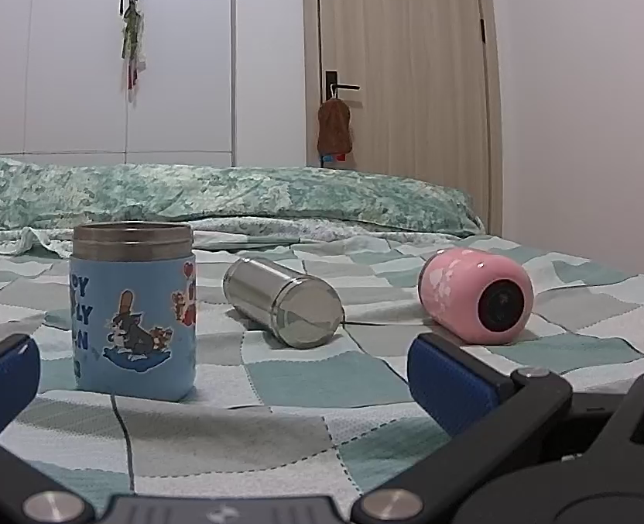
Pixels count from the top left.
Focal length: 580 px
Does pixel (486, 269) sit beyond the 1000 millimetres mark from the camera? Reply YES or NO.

NO

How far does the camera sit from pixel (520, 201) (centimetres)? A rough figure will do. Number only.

251

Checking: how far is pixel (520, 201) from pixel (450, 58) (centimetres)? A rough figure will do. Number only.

71

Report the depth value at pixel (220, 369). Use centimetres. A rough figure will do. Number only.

42

